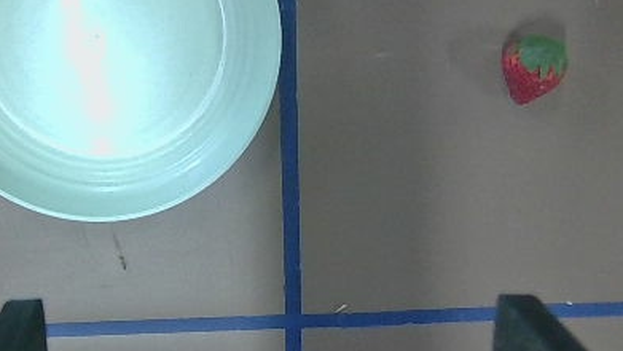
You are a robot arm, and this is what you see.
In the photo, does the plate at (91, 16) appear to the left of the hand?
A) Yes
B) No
A)
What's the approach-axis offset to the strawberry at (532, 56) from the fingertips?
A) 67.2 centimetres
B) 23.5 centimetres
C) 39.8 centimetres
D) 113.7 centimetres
B)
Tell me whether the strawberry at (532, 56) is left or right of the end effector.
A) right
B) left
A)
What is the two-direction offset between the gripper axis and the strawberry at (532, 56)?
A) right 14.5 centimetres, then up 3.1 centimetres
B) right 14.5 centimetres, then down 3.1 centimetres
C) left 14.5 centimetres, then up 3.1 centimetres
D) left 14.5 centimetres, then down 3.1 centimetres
A)
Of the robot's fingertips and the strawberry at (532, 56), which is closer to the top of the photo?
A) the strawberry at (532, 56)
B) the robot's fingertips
A)
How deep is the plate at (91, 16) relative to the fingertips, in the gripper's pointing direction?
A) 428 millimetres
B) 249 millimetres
B)
